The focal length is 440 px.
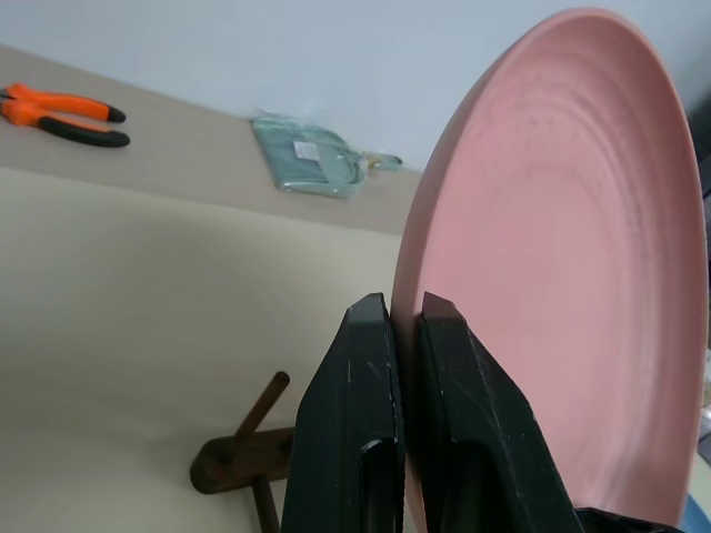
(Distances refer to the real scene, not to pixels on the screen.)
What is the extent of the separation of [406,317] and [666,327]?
7.36 inches

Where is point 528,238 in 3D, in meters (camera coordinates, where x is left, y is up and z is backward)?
(-0.061, 0.011, -0.155)

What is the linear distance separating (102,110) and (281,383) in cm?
34.7

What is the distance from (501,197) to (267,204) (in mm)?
340

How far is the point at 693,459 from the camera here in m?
0.191

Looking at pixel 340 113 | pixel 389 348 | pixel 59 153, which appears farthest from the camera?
pixel 340 113

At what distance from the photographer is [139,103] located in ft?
1.510

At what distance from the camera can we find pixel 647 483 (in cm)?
18.8

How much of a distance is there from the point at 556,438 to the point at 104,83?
51.5 centimetres

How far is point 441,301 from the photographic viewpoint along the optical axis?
84 mm

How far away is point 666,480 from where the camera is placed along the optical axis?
0.187 m

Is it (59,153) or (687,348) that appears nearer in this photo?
(687,348)

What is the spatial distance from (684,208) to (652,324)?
0.056 metres

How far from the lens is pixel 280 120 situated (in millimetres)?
568

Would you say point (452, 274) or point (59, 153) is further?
point (59, 153)

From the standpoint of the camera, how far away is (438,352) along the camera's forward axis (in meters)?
0.072

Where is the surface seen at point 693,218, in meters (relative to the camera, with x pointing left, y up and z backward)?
(-0.155, 0.024, -0.199)

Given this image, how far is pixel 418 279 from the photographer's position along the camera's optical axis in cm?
8.3

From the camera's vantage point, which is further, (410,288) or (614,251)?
(614,251)

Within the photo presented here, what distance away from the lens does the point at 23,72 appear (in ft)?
1.315

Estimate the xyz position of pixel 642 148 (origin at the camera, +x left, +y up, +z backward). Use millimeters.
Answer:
(-123, 52, -186)

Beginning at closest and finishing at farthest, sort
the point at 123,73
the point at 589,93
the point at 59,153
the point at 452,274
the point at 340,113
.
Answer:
1. the point at 452,274
2. the point at 589,93
3. the point at 59,153
4. the point at 123,73
5. the point at 340,113

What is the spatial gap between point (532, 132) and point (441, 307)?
0.095 metres
